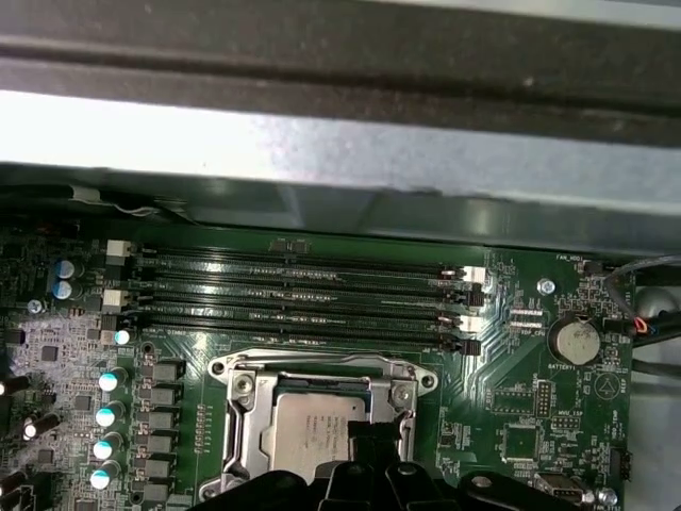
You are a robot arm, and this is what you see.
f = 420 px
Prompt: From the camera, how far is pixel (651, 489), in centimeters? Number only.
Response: 20.8

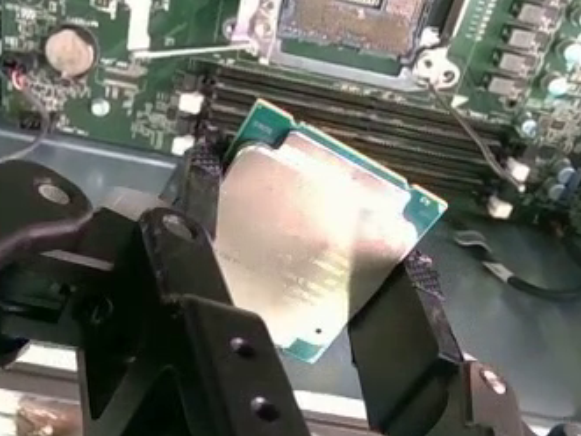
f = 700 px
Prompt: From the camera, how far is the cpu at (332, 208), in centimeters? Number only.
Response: 14.3

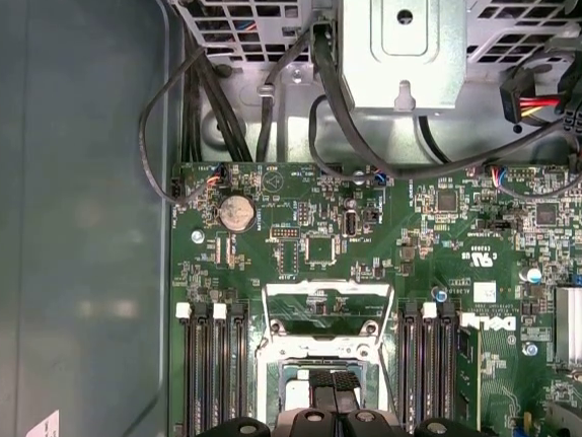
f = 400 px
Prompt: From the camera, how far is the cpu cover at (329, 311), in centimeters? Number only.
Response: 23.5

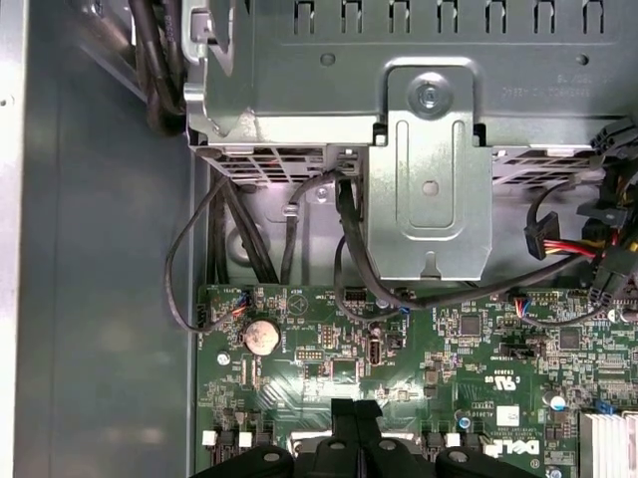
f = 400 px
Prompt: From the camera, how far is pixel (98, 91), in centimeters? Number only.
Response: 13.8

